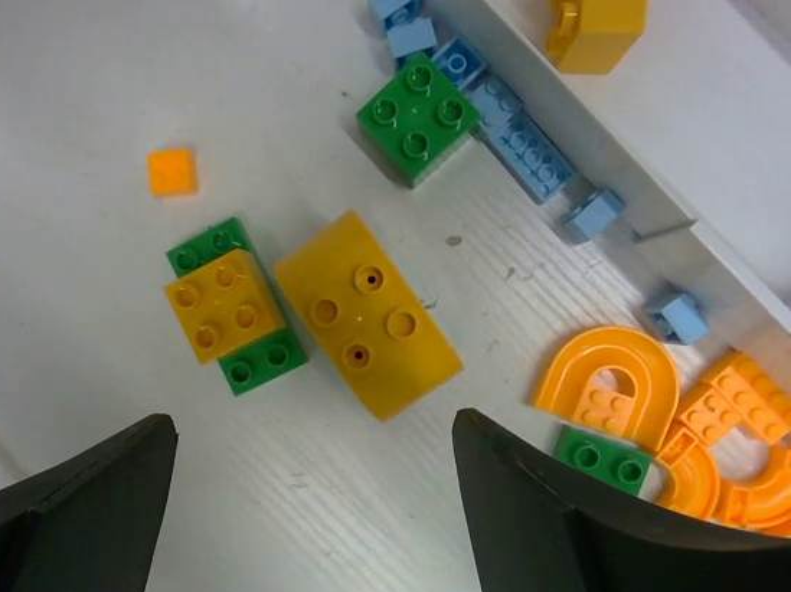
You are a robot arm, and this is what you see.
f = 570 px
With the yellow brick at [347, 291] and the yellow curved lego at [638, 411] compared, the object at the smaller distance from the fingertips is the yellow brick.
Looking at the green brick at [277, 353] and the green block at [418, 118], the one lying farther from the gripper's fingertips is the green block.
